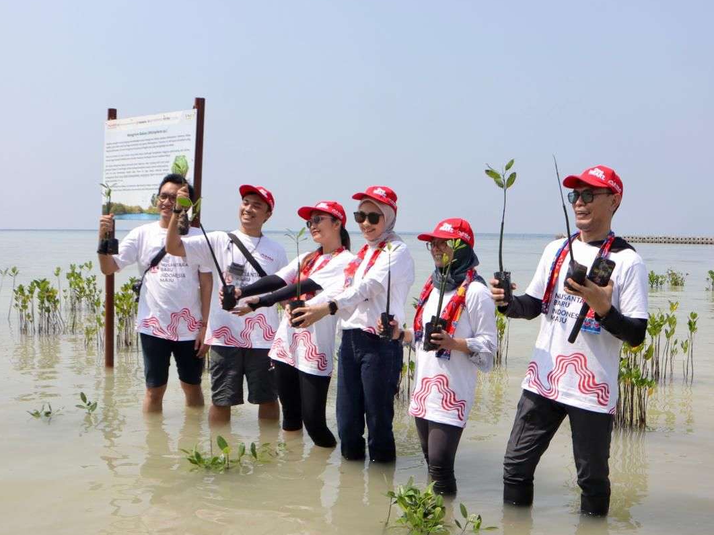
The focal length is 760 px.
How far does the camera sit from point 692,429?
619 centimetres

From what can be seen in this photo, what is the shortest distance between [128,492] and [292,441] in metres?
1.38

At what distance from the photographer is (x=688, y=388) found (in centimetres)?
769

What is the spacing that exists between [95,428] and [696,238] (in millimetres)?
80490

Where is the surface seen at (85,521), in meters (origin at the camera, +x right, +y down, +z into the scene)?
(-1.41, 1.32, 4.02)

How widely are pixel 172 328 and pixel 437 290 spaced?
239cm

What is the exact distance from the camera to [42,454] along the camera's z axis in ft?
16.9

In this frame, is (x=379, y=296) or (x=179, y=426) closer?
(x=379, y=296)

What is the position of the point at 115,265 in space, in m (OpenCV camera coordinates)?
(-1.86, -0.01, 5.96)

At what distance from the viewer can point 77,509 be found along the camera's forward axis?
4.19m

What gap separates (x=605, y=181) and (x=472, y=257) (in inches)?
36.0

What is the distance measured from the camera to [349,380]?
4.77 m

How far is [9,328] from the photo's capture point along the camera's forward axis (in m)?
11.3

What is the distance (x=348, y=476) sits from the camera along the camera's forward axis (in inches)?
190

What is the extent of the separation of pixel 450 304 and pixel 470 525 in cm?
118

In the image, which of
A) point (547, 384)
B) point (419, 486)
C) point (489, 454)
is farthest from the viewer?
point (489, 454)

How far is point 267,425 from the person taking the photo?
6.01 meters

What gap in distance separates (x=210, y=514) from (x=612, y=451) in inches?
120

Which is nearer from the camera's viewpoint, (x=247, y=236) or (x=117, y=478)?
(x=117, y=478)

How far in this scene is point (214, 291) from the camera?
19.2ft

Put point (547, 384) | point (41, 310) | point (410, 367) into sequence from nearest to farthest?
point (547, 384) < point (410, 367) < point (41, 310)

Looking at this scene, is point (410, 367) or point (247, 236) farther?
point (410, 367)

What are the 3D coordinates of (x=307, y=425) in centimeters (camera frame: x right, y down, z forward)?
(-34, 107, 518)
